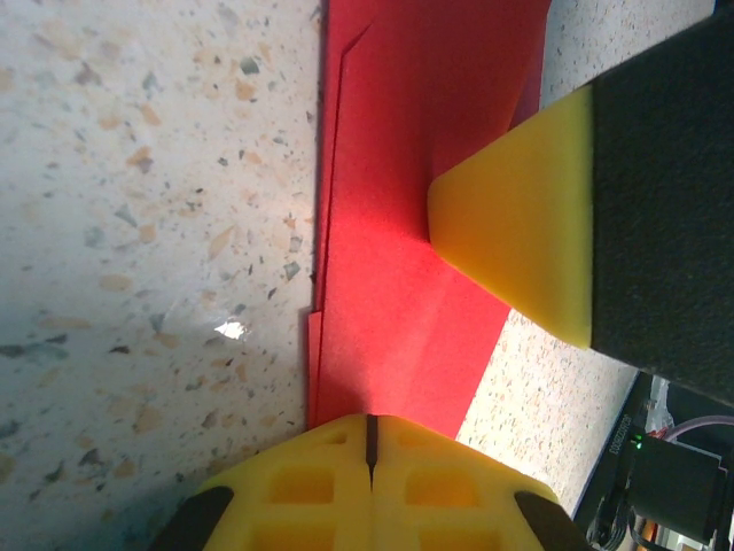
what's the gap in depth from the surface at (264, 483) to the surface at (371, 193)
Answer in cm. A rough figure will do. 2 cm
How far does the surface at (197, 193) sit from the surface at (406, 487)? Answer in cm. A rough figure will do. 5 cm
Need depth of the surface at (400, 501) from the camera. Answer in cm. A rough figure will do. 6 cm
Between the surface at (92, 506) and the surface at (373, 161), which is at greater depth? the surface at (373, 161)
